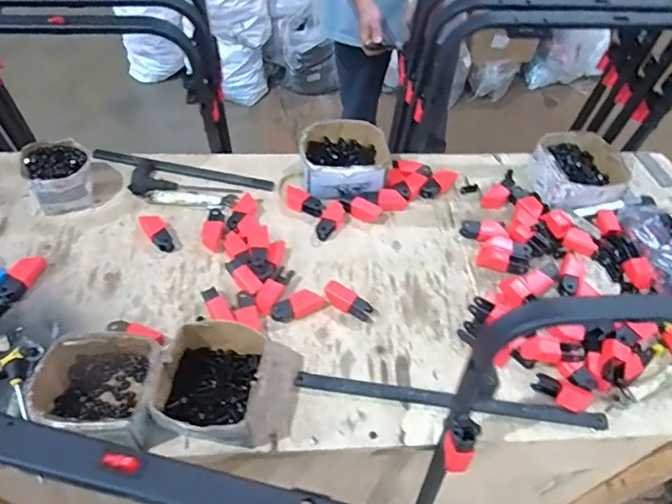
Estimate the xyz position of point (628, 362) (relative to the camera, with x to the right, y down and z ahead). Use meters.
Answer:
(0.441, 0.167, 0.790)

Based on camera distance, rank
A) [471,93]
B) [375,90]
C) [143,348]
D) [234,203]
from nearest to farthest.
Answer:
[143,348]
[234,203]
[375,90]
[471,93]

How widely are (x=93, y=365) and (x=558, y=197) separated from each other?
874 mm

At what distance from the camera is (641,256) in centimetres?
94.5

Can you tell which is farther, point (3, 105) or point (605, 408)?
point (3, 105)

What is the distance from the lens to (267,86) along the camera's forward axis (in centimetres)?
243.6

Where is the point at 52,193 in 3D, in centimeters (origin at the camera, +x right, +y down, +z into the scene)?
(-49.9, -10.3, 90.7)

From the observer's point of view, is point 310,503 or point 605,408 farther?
point 605,408

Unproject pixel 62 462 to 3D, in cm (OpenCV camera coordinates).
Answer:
(-18.6, 14.3, 35.1)

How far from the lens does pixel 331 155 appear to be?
1.053 m

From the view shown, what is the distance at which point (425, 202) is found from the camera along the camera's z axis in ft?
3.361

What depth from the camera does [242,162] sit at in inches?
42.84

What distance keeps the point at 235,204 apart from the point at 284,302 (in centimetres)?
23.5

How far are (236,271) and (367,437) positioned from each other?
333 mm

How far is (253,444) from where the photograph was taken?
72.1 centimetres

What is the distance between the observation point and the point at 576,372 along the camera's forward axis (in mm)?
805

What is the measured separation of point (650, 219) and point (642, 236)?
0.038 m

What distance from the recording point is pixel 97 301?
854 mm

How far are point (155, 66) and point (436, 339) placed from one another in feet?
6.924

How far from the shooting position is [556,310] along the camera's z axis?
0.516m

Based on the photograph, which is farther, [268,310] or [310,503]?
[268,310]

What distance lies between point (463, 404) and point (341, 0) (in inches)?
42.37

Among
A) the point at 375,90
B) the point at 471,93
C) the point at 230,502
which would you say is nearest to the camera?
the point at 230,502
